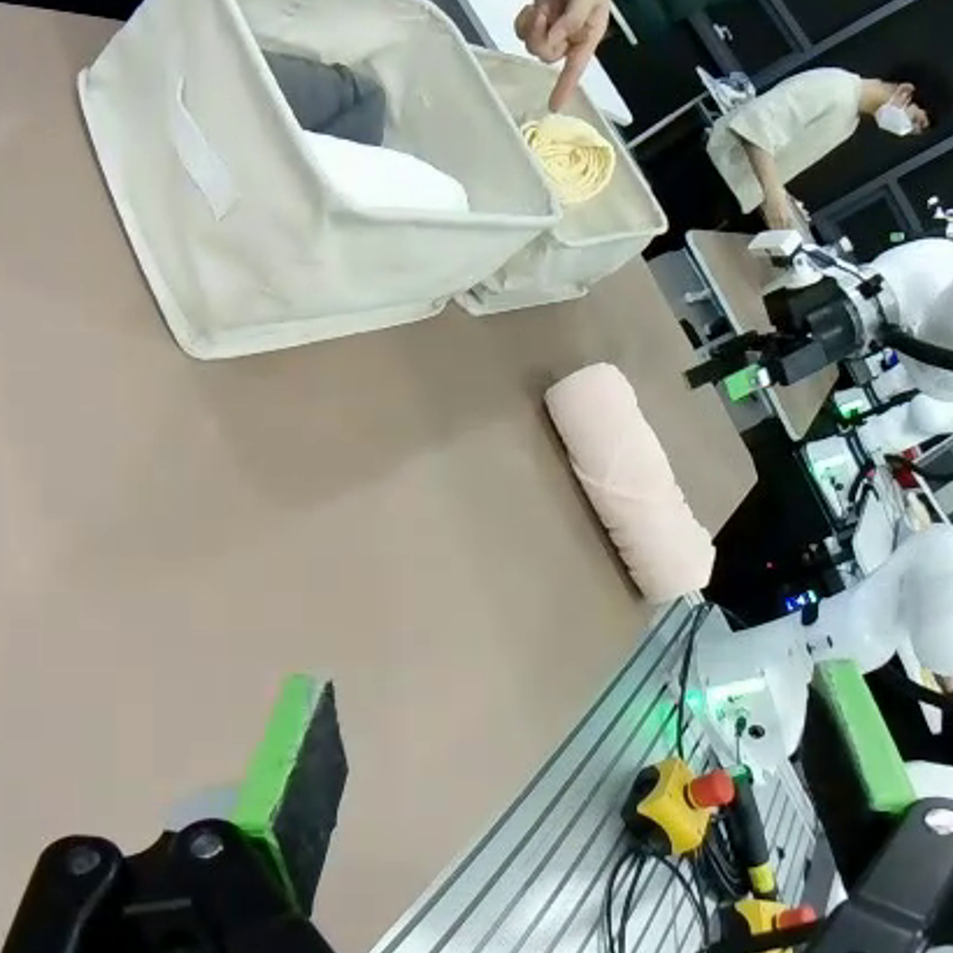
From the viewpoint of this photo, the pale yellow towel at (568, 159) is 652 mm away.
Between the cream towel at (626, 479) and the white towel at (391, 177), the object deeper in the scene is the cream towel.
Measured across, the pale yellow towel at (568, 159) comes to 55 mm.
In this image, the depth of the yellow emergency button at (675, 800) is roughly 813 mm.
